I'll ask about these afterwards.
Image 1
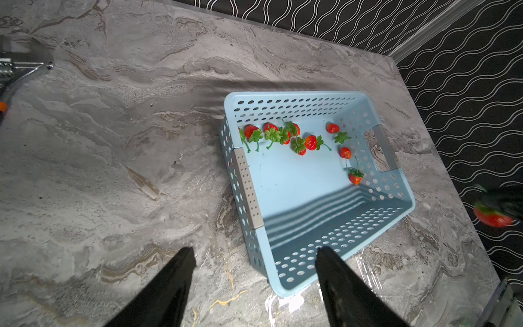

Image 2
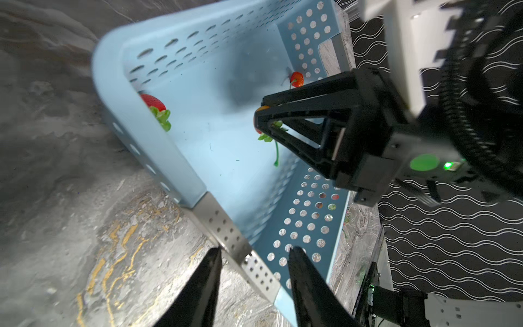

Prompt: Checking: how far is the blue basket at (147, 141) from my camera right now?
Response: 7.9 centimeters

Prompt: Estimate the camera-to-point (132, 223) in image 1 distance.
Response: 20.8 centimeters

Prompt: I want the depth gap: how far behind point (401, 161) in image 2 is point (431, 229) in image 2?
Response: 50.2 centimeters

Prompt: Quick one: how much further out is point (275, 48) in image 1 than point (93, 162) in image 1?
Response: 20.1 centimeters

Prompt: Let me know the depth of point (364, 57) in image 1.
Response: 59.0 centimeters

